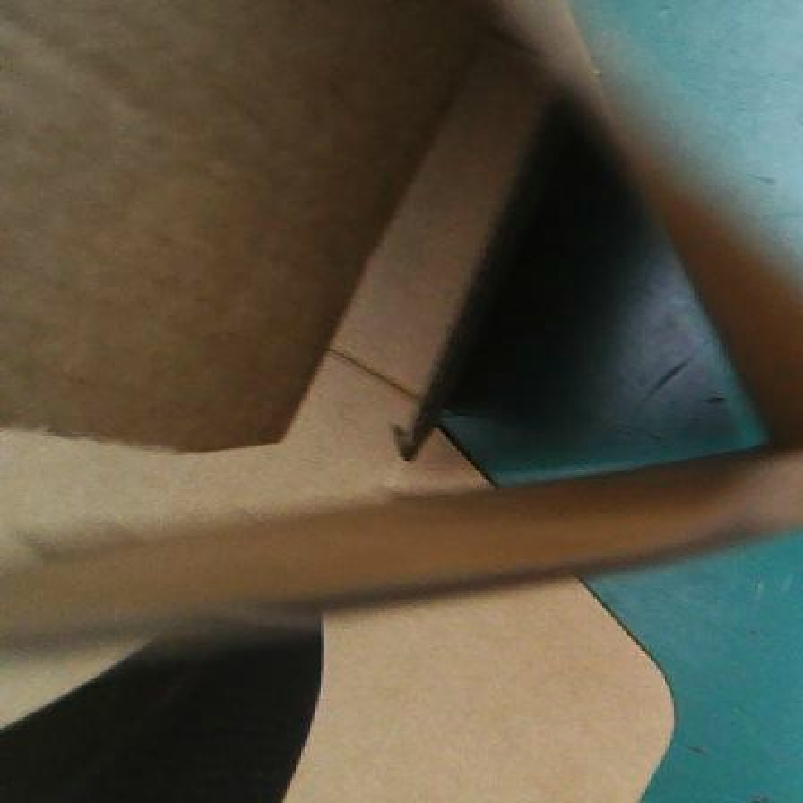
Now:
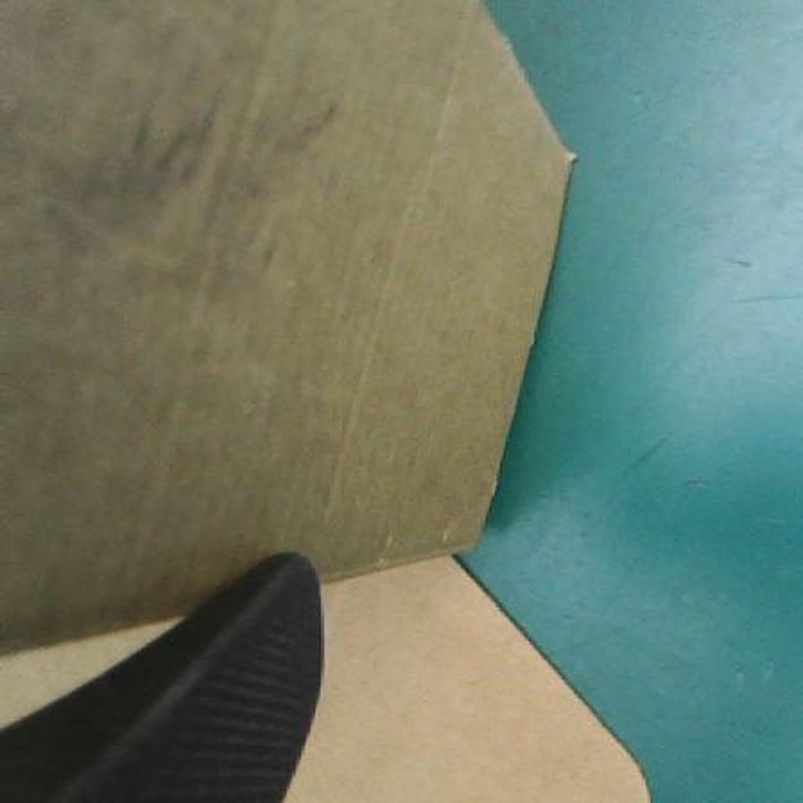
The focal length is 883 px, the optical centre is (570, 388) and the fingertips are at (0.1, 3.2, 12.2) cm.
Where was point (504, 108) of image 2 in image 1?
[547, 28]
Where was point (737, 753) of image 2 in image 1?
[755, 662]
